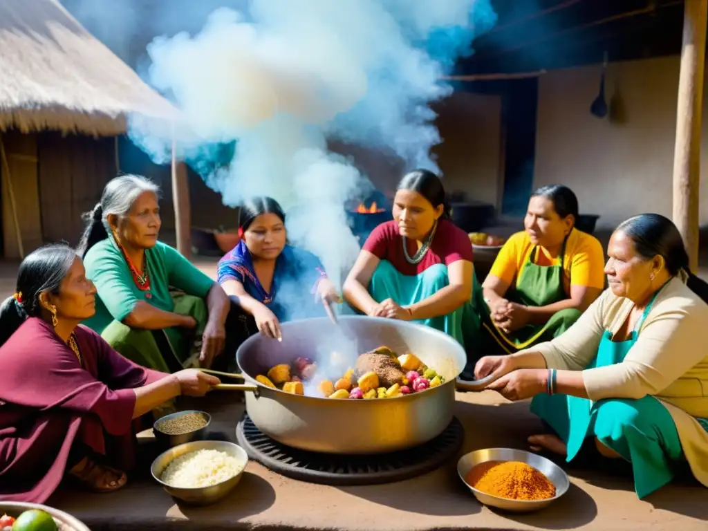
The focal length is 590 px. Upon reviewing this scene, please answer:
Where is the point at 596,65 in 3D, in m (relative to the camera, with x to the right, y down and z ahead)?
(3.74, -3.09, 9.13)

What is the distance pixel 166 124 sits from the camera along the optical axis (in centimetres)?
930

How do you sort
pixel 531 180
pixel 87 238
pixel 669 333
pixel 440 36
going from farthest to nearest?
pixel 531 180
pixel 440 36
pixel 87 238
pixel 669 333

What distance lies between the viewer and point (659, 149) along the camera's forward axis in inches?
334

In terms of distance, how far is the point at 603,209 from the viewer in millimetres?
9328

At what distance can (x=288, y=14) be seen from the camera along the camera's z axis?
5.28 meters

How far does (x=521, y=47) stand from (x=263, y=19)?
5249 millimetres

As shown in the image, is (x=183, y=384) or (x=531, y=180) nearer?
(x=183, y=384)

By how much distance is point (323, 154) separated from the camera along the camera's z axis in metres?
8.51

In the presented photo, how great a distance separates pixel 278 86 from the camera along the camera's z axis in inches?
200

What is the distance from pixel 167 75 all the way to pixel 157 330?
381cm

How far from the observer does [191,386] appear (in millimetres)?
2533

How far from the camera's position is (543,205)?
12.1 ft

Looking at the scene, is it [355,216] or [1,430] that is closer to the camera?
[1,430]

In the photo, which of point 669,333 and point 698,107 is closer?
point 669,333

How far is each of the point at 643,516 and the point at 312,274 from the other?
7.37ft

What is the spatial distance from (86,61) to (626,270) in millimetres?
8669

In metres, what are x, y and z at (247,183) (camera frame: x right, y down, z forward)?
(-0.90, -0.70, 5.03)

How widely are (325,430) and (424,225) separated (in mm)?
1691

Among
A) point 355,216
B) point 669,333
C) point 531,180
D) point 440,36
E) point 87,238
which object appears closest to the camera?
point 669,333

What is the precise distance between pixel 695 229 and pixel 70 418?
5.17 meters

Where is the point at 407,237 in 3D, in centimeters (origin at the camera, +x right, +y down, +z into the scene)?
(36, -19, 397)

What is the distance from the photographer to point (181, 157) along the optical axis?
7.63 m
